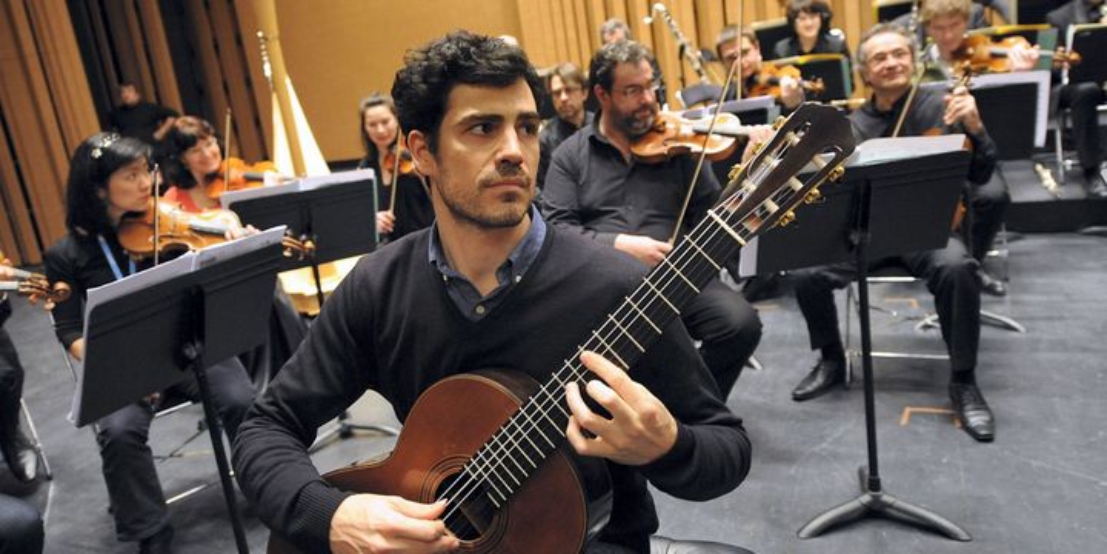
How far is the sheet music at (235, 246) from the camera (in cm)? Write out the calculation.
Edges: (192, 260), (285, 232)
Actual size ≈ 27.1 cm
Size in pixels = √((285 - 192)² + (260 - 232)²) = 97 px
Focal length ≈ 860 px
Distance from the camera = focal length × actual size / size in pixels = 860 × 27.1 / 97 = 240.3 cm
